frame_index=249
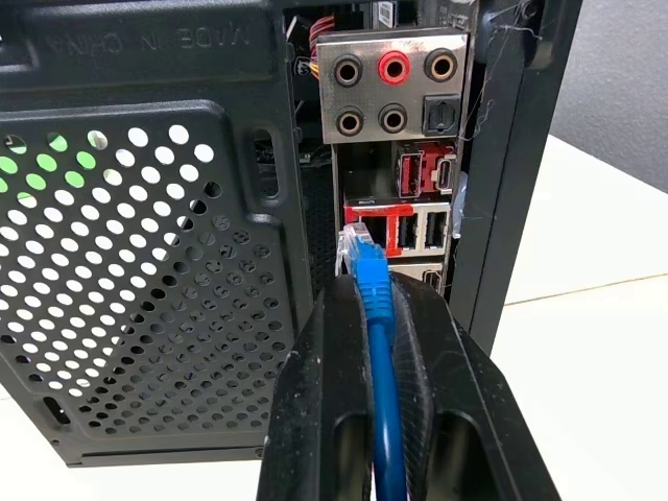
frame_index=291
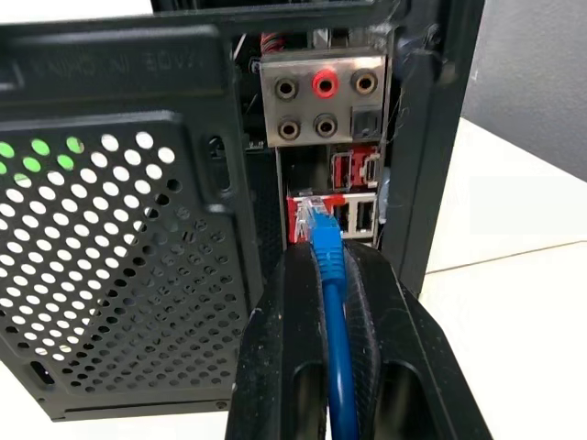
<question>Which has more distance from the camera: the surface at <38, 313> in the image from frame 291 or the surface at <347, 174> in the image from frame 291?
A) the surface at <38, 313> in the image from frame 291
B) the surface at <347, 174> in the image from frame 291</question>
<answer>A) the surface at <38, 313> in the image from frame 291</answer>
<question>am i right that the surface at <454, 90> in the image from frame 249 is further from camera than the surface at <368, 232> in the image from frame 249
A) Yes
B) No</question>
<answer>B) No</answer>
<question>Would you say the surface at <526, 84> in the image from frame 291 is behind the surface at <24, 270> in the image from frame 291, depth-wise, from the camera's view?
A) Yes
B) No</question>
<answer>A) Yes</answer>
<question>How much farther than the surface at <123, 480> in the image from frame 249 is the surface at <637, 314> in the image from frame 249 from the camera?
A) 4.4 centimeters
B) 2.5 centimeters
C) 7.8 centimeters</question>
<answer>C) 7.8 centimeters</answer>
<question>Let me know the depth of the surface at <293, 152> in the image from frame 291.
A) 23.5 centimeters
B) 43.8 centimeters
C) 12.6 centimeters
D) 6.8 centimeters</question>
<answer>C) 12.6 centimeters</answer>
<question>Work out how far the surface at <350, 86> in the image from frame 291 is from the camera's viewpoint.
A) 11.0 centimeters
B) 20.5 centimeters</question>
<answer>A) 11.0 centimeters</answer>
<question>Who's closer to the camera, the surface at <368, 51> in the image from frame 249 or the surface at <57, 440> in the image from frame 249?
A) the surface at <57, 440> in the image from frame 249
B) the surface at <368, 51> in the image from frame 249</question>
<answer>B) the surface at <368, 51> in the image from frame 249</answer>
